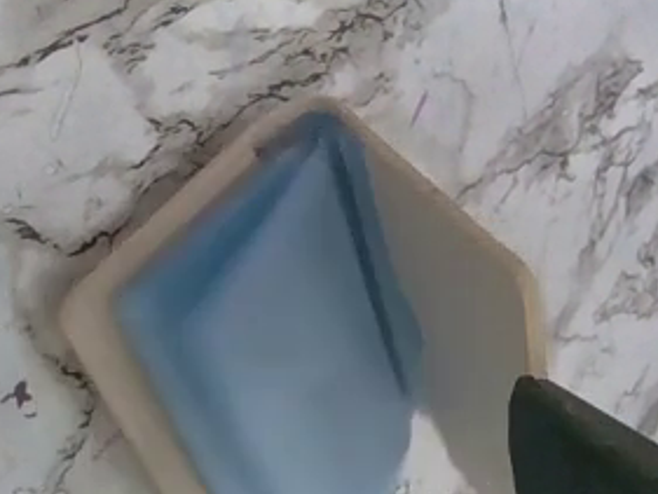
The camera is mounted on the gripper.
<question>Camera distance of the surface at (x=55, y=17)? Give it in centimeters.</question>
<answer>19.3 centimeters</answer>
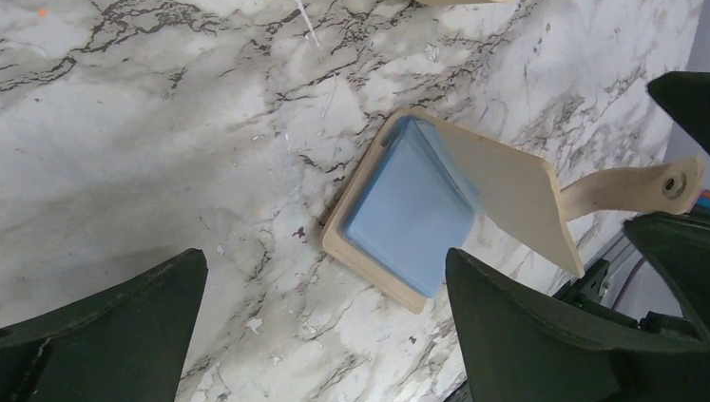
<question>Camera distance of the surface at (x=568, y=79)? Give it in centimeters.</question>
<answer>32.4 centimeters</answer>
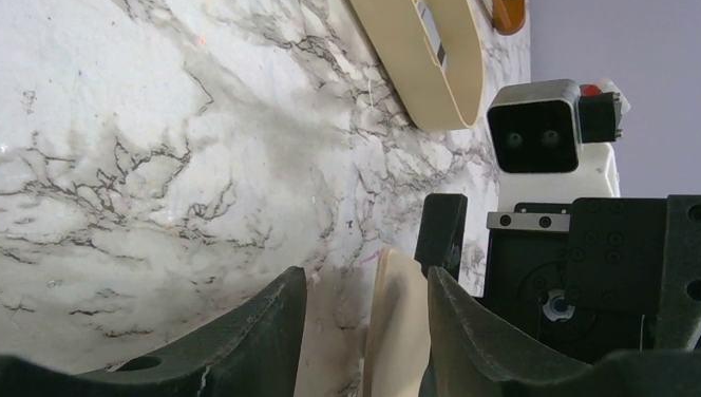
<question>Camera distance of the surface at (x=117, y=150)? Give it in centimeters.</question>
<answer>16.4 centimeters</answer>
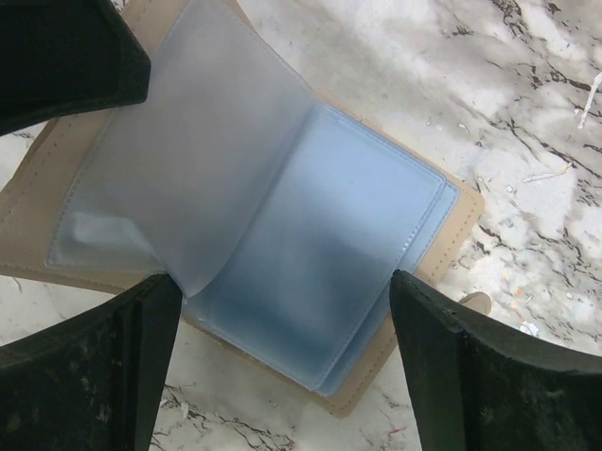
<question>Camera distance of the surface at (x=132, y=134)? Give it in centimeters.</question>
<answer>11.4 centimeters</answer>
